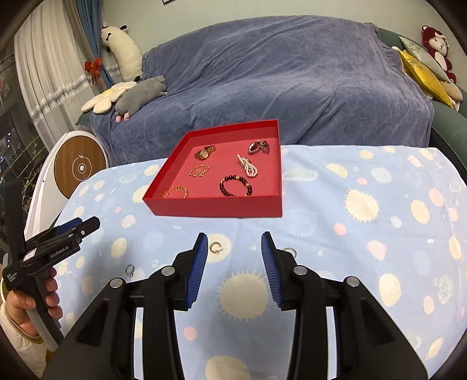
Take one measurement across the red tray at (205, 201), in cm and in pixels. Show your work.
Actual size: about 24.9 cm
Edges: (159, 170), (281, 168)
Size in pixels = sqrt((281 - 159)^2 + (170 - 168)^2) = 122 px
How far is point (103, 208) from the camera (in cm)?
38.8
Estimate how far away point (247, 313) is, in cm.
17.8
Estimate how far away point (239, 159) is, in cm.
36.5
